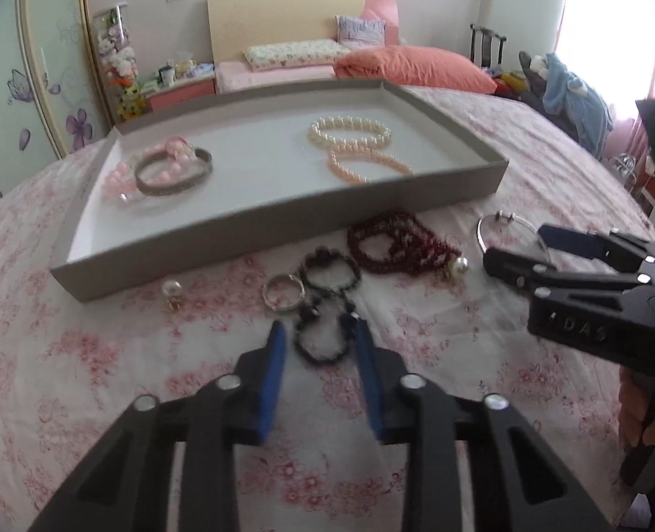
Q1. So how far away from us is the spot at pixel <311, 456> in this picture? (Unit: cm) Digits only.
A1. 9.5

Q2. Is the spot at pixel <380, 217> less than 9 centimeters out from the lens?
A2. No

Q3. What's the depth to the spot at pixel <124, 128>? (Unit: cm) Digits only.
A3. 21.7

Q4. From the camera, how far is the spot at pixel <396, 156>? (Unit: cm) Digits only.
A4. 22.7

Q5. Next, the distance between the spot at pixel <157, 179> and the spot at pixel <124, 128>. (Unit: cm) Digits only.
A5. 12.4

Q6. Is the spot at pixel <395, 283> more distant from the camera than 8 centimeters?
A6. Yes

